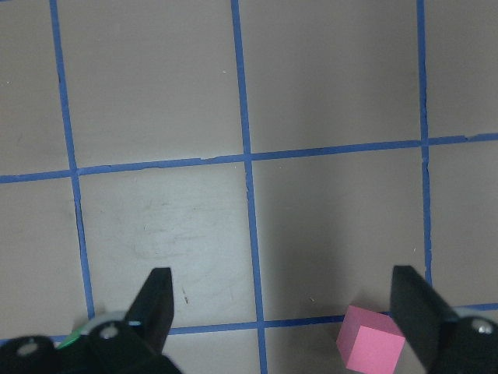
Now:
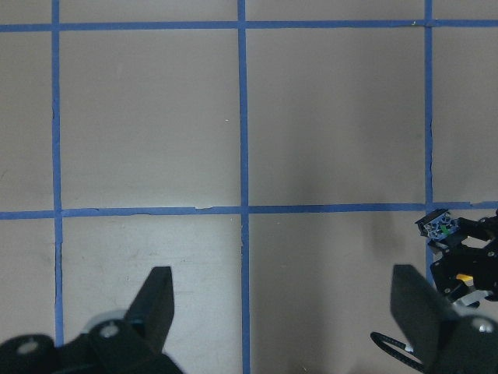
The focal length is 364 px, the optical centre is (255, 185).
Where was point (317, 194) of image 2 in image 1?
[315, 137]
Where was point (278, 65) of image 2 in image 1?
[270, 12]
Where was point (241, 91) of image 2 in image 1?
[236, 42]
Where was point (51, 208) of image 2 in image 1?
[67, 168]
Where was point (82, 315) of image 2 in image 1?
[105, 264]
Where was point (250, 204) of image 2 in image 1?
[252, 152]
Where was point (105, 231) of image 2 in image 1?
[119, 186]
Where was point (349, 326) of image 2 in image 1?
[352, 260]
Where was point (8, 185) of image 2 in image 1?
[25, 149]
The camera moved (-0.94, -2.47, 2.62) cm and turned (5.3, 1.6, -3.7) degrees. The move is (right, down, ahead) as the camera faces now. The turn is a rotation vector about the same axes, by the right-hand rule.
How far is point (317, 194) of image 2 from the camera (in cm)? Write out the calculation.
Same point in image 1: (315, 137)
Lens distortion: small
With the camera's turn undone = (315, 137) rotated by (-5.3, -1.6, 3.7) degrees = (306, 175)
Parallax in y = 175 - 194 = -19 px
Pixels from centre = 175 - 185 = -10 px
Depth = (focal length * move down - pixels from centre * move ahead) / parallax = (364 * (-2.47) - (-10) * 2.62) / (-19) = (-899.08 - (-26.2)) / (-19) = -872.88 / (-19) = 45.9 cm
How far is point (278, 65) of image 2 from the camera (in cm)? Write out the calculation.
Same point in image 1: (270, 12)
Lens distortion: small
With the camera's turn undone = (270, 12) rotated by (-5.3, -1.6, 3.7) degrees = (269, 53)
Parallax in y = 53 - 65 = -12 px
Pixels from centre = 53 - 185 = -132 px
Depth = (focal length * move down - pixels from centre * move ahead) / parallax = (364 * (-2.47) - (-132) * 2.62) / (-12) = (-899.08 - (-345.84)) / (-12) = -553.24 / (-12) = 46.1 cm
